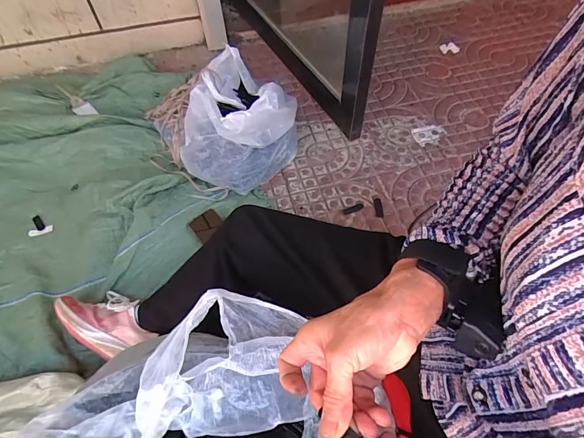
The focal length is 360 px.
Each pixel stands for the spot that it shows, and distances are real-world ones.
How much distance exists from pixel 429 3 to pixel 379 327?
1849 mm

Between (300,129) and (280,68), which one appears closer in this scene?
(300,129)

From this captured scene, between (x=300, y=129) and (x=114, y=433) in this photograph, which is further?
(x=300, y=129)

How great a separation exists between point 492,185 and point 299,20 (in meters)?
1.43

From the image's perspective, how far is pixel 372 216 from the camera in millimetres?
937

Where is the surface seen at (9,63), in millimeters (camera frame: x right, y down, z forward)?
(-965, -531, 1200)

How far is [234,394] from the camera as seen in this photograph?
1.310 ft

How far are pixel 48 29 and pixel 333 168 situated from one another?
1032 mm

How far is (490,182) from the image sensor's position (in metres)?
0.32

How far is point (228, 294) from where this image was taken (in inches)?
16.54

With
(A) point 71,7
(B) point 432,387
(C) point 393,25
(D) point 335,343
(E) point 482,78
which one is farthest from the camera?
(C) point 393,25

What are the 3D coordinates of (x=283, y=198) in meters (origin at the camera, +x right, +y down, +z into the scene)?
(-0.024, -0.055, 0.972)

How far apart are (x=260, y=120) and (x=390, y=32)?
3.258 feet

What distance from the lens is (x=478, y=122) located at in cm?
115.7

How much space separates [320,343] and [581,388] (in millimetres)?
157

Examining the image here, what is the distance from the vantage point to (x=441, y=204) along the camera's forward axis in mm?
333

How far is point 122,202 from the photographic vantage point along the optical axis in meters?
0.93

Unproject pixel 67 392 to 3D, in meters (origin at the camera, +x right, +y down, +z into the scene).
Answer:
(-0.408, 0.314, 0.643)

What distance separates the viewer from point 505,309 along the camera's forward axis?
26.7cm

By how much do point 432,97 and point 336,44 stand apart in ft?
1.44

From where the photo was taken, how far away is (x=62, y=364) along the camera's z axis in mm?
712

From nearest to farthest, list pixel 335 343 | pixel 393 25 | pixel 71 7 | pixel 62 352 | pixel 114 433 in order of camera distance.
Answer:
pixel 335 343 < pixel 114 433 < pixel 62 352 < pixel 71 7 < pixel 393 25

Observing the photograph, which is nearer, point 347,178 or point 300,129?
point 347,178
